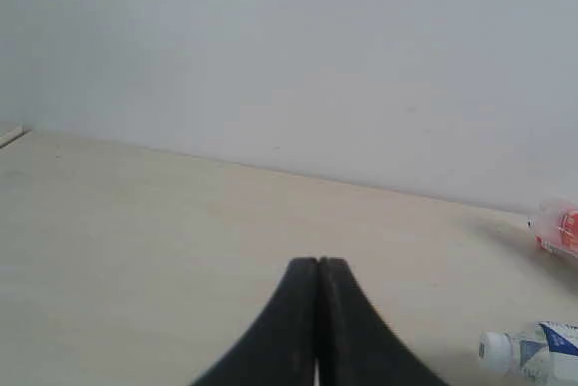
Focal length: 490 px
- the bottle @ [566, 365] above/below tool axis (wrist cam): 0.198 metres down
- end effector approach offset of the bottle @ [566, 365]: 0.192 metres
- the bottle @ [566, 365] lateral offset from jaws: 0.183 metres to the right
